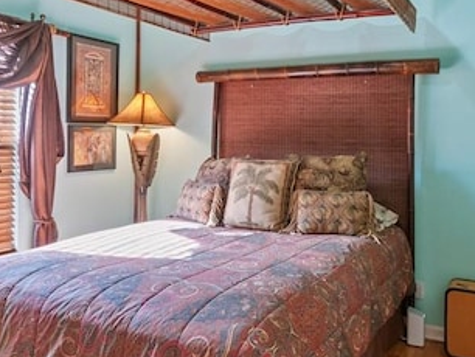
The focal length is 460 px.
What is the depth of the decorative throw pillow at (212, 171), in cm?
351.4
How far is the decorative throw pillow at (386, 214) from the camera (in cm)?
316.1
